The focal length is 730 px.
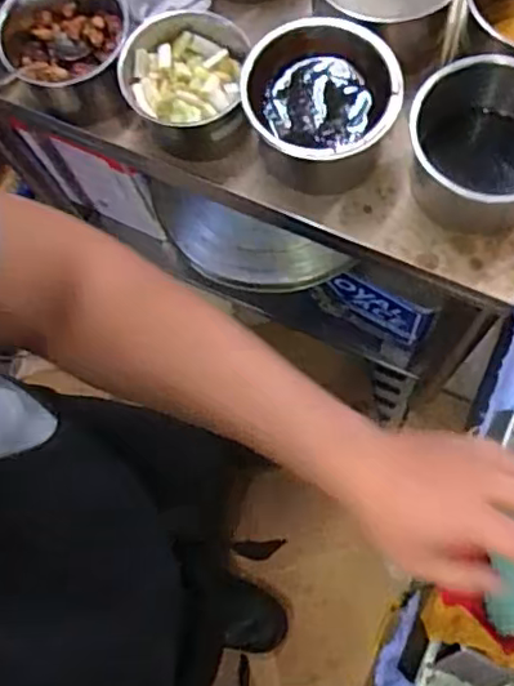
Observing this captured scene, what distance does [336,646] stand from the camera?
1.355 meters

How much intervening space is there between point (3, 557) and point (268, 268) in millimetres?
665

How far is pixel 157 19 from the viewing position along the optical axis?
0.767 metres

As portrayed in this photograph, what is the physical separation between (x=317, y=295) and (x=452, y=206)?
414mm

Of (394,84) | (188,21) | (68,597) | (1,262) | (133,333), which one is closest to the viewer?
(68,597)

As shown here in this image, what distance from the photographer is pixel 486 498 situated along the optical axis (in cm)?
46.2

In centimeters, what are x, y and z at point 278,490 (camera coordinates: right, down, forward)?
(4.4, 28.5, 144.3)

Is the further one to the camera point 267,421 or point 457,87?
point 457,87

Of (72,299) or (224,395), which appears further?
(224,395)

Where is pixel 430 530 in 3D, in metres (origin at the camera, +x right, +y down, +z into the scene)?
(0.109, 0.117, 0.461)

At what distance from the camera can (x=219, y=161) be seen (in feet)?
2.631

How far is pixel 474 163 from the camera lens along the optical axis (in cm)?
80.6

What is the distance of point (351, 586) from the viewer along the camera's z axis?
54.52 inches

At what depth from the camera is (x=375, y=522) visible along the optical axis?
1.530 ft

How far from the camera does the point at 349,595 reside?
1.380 meters

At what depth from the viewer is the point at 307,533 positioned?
4.663ft

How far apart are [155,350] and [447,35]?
588 millimetres

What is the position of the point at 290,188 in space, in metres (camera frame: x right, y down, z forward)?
(0.038, -0.172, 0.802)

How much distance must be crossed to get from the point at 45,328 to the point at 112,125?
47.5 centimetres

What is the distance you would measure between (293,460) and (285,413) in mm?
31

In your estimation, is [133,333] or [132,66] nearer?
[133,333]

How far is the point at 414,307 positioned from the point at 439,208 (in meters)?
0.213

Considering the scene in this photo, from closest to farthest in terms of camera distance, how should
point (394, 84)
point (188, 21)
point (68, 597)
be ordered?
point (68, 597) < point (394, 84) < point (188, 21)
